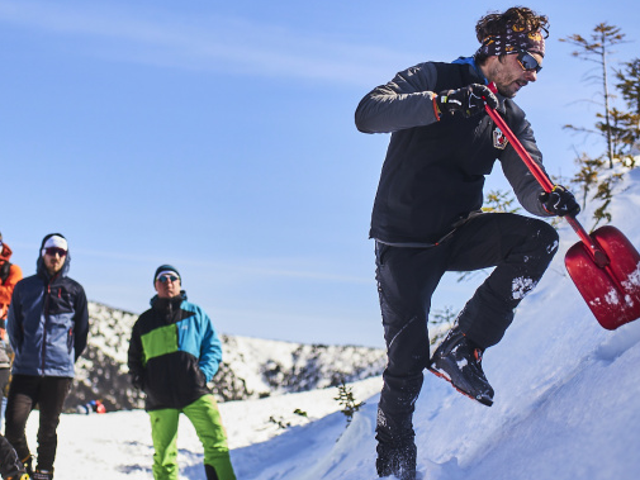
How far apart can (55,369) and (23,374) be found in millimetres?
273

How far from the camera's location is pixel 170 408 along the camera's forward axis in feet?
21.4

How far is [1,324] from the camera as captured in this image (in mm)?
7432

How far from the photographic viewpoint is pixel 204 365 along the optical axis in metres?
6.76

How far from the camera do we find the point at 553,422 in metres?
2.53

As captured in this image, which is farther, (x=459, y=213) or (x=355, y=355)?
(x=355, y=355)

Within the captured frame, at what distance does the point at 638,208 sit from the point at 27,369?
5892 millimetres

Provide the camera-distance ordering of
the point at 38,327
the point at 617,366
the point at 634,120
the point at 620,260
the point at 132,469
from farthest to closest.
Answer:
1. the point at 634,120
2. the point at 132,469
3. the point at 38,327
4. the point at 620,260
5. the point at 617,366

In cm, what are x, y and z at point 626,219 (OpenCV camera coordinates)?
(291, -19, 727)

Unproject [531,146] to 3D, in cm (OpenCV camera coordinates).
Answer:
(104, -46, 373)

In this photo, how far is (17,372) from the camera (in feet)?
20.6

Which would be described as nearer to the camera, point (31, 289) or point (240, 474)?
point (31, 289)

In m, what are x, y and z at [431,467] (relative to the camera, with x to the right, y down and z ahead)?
(0.45, 0.93, 3.02)

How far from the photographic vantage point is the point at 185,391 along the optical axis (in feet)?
21.3

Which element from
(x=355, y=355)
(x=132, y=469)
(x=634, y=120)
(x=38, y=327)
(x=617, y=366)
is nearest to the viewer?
(x=617, y=366)

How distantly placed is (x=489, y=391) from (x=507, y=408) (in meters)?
0.67

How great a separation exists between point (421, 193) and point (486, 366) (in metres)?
3.18

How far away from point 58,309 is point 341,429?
436 centimetres

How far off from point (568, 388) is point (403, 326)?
0.73 metres

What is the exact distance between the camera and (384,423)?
11.2ft

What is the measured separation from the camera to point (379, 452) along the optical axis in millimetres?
3463

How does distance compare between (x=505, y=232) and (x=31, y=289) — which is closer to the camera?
(x=505, y=232)

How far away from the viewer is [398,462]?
3.33 metres
